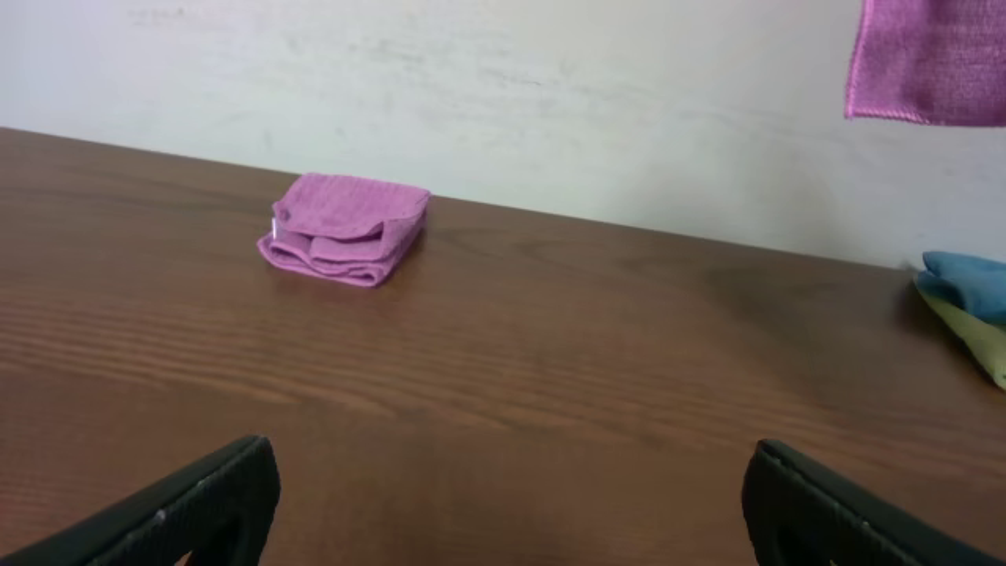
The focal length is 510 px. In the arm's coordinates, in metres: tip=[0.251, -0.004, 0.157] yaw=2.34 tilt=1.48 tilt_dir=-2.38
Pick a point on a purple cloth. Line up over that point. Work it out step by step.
Purple cloth: at (351, 219)
Going straight down, the gripper lands: below the picture
Offset right in the picture ≈ -0.114 m
Offset up in the picture ≈ 0.338 m
Picture right, in the arm's axes = (cos(yaw), sin(yaw)) = (cos(2.34), sin(2.34)) = (-0.696, 0.718)
Picture up, in the arm's axes = (-sin(yaw), cos(yaw)) = (-0.718, -0.696)
Move = offset right · picture right + offset up · picture up = -0.114 · (-0.696, 0.718) + 0.338 · (-0.718, -0.696) = (-0.163, -0.317) m
New position = tip + move = (0.251, -0.004) + (-0.163, -0.317) = (0.088, -0.321) m
Distance to move = √((-0.163)² + (-0.317)²) = 0.356 m
Lined up to begin with (within 0.02 m)? 0.356 ≥ 0.02, so no
